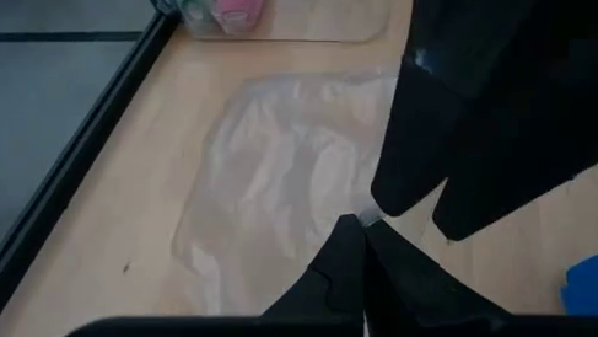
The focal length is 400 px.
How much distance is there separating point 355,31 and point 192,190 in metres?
0.224

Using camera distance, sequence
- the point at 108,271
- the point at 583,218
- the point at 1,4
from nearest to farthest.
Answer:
the point at 583,218 → the point at 108,271 → the point at 1,4

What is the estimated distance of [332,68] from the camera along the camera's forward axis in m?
0.384

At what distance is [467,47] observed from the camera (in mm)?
81

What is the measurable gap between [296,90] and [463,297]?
1.087 ft

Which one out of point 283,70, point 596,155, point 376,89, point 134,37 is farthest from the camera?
point 134,37

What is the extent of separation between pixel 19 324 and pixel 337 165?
0.271 metres

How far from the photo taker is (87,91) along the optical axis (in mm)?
1755

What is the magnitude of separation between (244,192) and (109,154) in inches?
6.00

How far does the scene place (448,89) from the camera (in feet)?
0.277

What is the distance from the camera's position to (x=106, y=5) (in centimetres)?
211.9

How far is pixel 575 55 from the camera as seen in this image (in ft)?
0.288

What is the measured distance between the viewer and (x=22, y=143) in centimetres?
165.9

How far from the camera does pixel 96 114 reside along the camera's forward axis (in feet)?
1.317

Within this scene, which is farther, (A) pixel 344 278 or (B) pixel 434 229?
(B) pixel 434 229

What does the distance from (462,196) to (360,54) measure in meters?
0.297

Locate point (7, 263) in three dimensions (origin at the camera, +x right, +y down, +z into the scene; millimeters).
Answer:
(-228, 75, 325)

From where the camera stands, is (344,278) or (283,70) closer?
(344,278)

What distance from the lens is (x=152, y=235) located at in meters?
0.327

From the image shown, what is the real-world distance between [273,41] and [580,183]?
0.313 meters

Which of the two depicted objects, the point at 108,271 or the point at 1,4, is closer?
the point at 108,271

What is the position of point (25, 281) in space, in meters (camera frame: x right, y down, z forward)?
(-0.220, 0.091, 0.332)

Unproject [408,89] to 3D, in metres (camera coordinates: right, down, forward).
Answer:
(0.027, -0.019, 0.096)
